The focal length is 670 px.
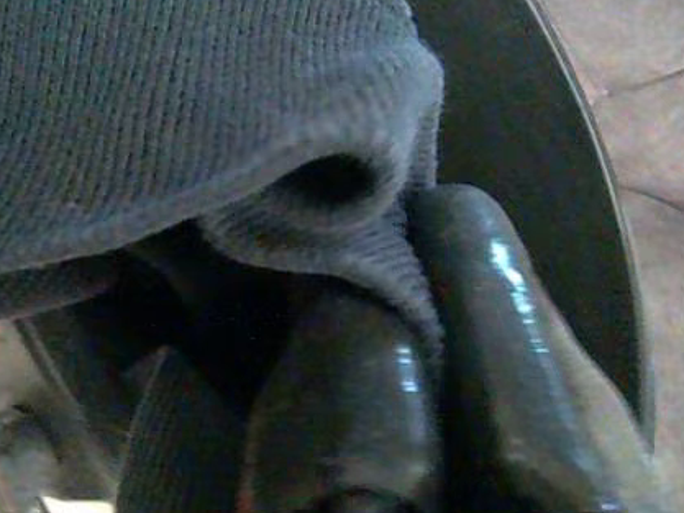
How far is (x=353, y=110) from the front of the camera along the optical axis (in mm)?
64

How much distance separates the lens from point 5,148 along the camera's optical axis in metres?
0.061

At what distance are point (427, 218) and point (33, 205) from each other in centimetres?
4.1

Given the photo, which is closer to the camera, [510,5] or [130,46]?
[130,46]

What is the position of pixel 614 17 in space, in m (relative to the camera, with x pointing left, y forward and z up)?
(-0.344, 0.873, 0.304)

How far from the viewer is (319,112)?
63 mm

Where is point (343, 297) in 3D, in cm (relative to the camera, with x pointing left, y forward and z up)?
(0.0, 6.5, -0.4)

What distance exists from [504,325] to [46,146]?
1.83 inches

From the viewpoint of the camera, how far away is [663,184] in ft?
3.325

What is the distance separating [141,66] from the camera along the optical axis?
6.2 centimetres

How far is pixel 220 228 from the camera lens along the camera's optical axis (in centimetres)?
6.6

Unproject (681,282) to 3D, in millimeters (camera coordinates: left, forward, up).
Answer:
(-464, 945, -36)

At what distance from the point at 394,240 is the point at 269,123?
0.059ft

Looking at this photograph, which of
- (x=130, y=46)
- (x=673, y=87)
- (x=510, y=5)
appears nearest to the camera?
(x=130, y=46)

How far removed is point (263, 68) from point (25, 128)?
2.4 centimetres

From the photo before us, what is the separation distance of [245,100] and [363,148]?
0.012 metres

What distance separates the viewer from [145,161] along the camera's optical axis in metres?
0.061

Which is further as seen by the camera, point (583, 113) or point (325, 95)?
point (583, 113)

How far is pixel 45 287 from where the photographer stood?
0.073 metres

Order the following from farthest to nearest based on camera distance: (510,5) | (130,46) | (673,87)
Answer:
1. (673,87)
2. (510,5)
3. (130,46)

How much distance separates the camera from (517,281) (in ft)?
0.220
